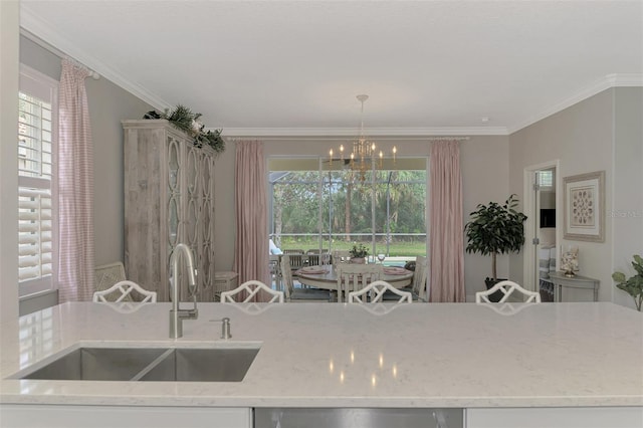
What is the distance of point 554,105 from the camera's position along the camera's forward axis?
15.2 ft

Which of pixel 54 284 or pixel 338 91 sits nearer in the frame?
pixel 54 284

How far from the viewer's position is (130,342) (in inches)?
58.4

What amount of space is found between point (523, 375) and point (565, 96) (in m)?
4.17

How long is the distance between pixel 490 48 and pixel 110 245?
11.9 feet

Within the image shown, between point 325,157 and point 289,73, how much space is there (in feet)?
8.62

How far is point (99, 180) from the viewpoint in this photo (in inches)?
135

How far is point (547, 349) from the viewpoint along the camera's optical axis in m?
1.38

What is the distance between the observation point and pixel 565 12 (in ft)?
8.21

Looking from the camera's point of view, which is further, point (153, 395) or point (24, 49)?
point (24, 49)

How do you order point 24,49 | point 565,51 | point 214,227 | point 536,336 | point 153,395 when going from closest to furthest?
point 153,395 → point 536,336 → point 24,49 → point 565,51 → point 214,227

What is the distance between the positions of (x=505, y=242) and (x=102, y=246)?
491 cm

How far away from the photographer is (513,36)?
111 inches

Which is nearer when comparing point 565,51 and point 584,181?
point 565,51

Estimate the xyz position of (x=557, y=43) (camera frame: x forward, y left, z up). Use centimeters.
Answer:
(296, -177, 128)

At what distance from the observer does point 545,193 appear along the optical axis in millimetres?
6719

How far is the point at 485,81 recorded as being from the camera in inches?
150

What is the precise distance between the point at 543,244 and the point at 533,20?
4.88 meters

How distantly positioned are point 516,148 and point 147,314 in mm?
5540

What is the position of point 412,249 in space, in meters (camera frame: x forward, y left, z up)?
(6.37, -1.47, -0.58)

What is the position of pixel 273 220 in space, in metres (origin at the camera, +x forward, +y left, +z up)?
(6.35, 0.77, -0.11)

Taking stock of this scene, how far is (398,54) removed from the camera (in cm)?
314

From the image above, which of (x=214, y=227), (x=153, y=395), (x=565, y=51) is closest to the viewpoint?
(x=153, y=395)
